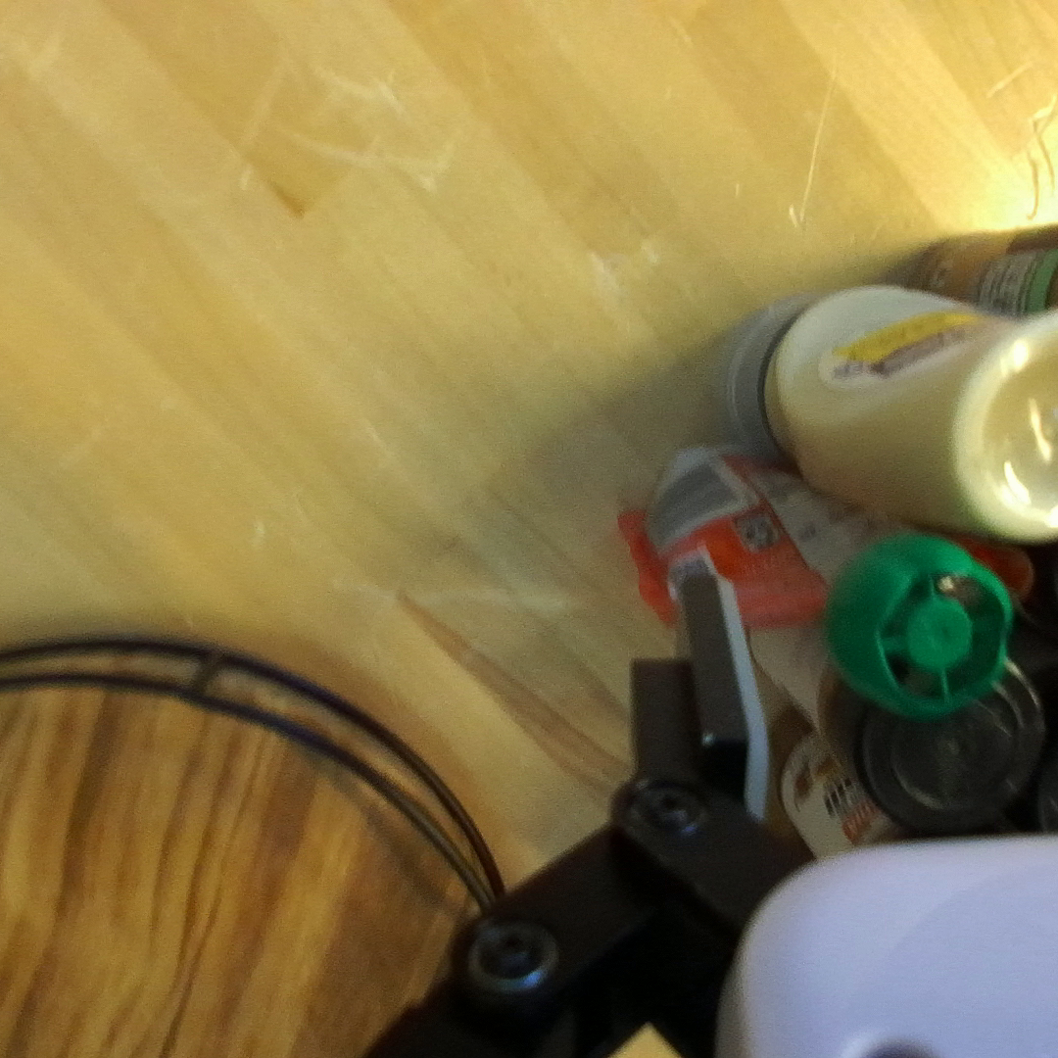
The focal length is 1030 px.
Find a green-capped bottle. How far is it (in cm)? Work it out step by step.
Location: (919, 624)
Endpoints: (840, 575), (999, 680)
Span in the image = sqrt((999 - 840)^2 + (680 - 575)^2) = 191 px
True span: about 3.3 cm
Distance = focal length * true span / span in the image = 1030 * 3.3 / 191 = 17.8 cm
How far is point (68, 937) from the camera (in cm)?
29.1
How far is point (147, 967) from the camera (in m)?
0.296
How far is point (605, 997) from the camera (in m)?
0.099
